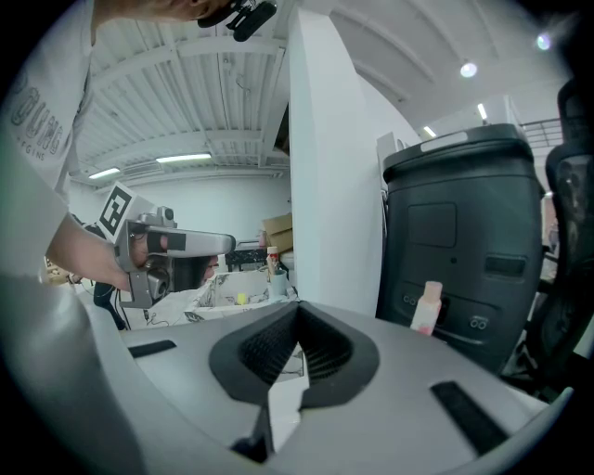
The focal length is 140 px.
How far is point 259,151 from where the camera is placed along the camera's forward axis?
2.777 meters

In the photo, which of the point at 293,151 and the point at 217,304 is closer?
the point at 293,151

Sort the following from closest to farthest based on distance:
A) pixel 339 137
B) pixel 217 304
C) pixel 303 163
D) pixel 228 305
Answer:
pixel 339 137
pixel 303 163
pixel 217 304
pixel 228 305

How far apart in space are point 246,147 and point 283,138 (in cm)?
102.8

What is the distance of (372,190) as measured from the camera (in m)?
0.401

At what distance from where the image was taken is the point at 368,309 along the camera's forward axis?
1.410 ft

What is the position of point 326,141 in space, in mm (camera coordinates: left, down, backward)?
(-80, -255, -340)

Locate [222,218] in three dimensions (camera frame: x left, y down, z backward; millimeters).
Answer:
(2065, -440, -3605)

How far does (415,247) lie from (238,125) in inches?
120.03

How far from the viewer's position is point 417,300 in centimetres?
34.5

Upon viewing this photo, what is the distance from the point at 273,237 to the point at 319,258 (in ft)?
4.549

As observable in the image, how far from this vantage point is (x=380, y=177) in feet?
1.364

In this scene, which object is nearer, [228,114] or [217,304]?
[217,304]

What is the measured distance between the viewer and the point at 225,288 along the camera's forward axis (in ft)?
2.715

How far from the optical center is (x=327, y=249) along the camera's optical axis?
0.360m

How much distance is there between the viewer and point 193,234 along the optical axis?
5.47 inches

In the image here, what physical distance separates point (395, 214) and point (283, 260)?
1496mm
